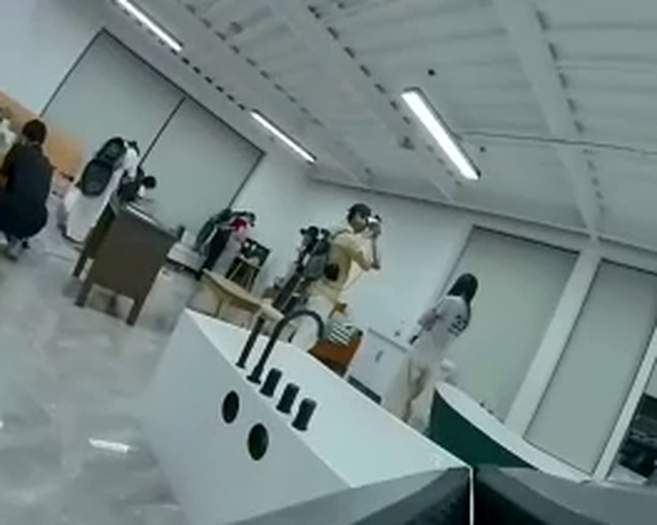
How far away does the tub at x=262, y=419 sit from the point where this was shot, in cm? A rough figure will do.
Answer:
About 112cm
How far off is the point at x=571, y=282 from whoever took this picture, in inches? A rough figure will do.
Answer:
About 133in
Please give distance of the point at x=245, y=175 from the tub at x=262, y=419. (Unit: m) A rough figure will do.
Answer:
About 5.61m
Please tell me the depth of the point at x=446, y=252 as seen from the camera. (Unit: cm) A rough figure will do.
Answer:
About 468cm
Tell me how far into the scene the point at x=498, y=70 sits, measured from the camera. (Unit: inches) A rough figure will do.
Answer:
About 95in
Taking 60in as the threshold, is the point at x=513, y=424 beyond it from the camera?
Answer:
Yes
